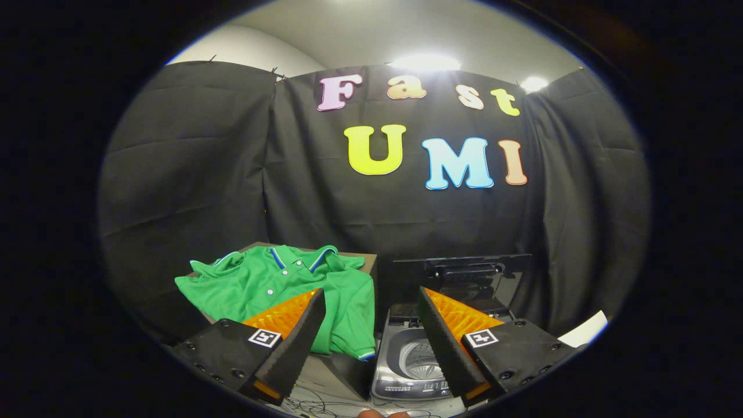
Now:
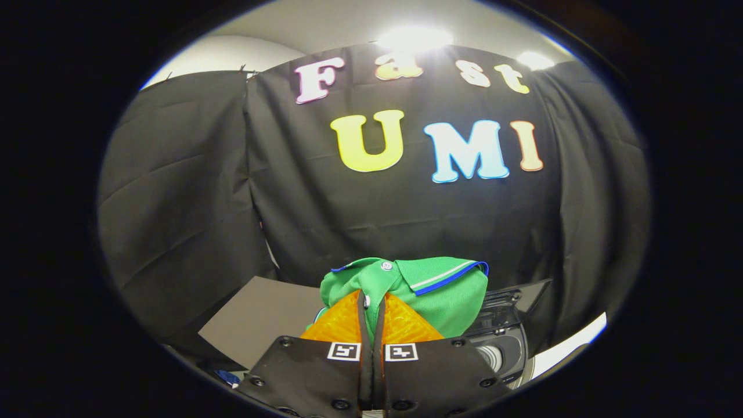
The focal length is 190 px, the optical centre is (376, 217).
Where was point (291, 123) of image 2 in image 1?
[310, 126]
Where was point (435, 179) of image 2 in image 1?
[428, 185]
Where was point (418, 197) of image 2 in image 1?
[411, 201]
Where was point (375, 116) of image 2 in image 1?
[382, 128]
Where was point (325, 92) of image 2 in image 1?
[343, 103]
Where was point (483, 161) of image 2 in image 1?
[471, 172]
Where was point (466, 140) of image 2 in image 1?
[458, 154]
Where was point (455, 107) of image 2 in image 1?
[450, 126]
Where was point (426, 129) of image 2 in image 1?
[424, 143]
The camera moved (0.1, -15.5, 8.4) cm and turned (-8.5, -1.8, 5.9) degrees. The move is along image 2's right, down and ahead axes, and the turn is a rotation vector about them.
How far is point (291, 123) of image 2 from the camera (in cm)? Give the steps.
Same point in image 1: (310, 126)
Lens distortion: too large to triangulate
Depth by eye ≈ 73.8 cm
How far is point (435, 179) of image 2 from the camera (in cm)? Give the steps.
Same point in image 1: (428, 185)
Lens distortion: too large to triangulate
Depth by eye ≈ 79.9 cm
